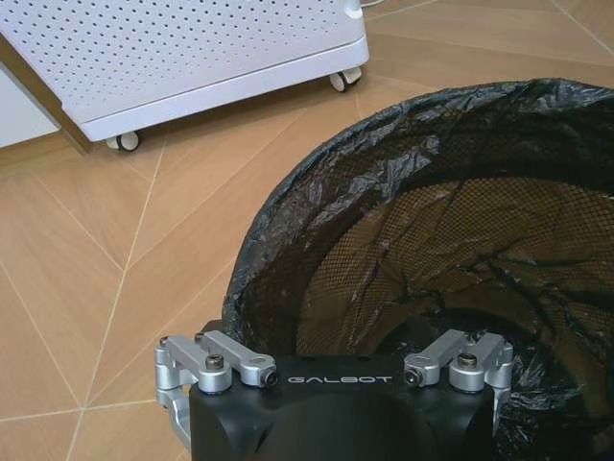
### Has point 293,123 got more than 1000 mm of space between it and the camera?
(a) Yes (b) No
b

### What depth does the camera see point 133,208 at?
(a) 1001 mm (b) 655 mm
b

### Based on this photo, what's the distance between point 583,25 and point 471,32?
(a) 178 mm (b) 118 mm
a

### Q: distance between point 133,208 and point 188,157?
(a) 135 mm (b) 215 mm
a

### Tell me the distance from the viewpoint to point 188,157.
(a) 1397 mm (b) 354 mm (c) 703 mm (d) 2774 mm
c

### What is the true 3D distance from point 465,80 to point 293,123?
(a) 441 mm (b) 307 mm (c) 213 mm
b

